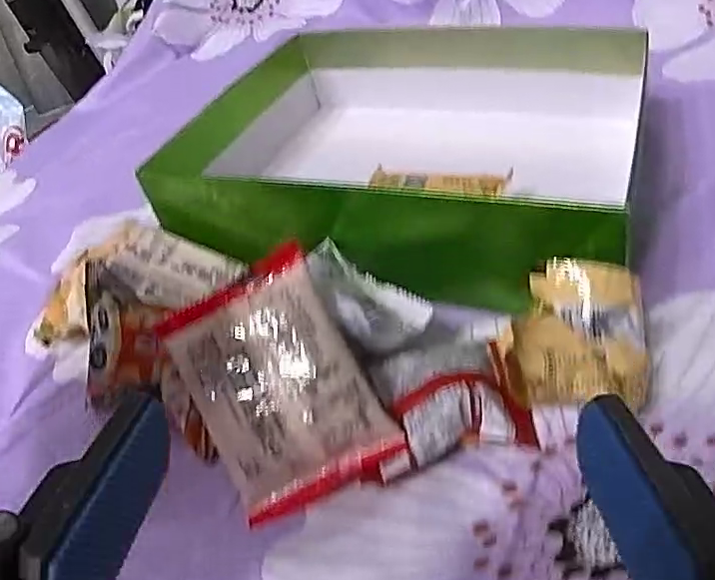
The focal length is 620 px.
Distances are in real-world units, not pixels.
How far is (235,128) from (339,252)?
0.16 m

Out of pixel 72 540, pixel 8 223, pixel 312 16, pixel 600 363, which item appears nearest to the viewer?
pixel 72 540

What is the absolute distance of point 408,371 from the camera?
0.859ft

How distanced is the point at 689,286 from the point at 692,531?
23.7cm

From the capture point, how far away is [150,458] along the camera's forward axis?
10.5 centimetres

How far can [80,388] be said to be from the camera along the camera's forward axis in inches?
12.51

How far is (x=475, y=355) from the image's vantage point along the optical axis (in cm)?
26.8

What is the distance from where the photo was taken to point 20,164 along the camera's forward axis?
22.20 inches

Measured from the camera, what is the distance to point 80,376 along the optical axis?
32.5 centimetres

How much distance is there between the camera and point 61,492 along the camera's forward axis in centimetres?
8.3

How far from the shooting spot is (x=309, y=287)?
24.7cm

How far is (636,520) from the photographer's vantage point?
86 mm

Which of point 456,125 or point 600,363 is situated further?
point 456,125

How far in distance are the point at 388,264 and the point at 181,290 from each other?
0.376ft

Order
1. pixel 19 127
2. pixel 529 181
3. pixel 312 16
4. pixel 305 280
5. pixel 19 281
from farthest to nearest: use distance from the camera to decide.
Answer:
pixel 19 127 > pixel 312 16 > pixel 19 281 > pixel 529 181 > pixel 305 280

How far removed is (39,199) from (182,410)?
0.34 m

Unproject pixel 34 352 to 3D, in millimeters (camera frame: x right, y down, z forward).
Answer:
(-202, 43, 346)

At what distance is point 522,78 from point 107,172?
0.36 metres

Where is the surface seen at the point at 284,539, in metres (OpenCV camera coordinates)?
(-0.029, 0.099, 0.229)

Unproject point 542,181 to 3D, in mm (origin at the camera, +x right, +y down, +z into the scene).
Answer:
(117, -68, 371)

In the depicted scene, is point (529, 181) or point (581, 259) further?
point (529, 181)

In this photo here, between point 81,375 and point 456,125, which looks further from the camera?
point 456,125

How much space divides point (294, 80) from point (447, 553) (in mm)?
380
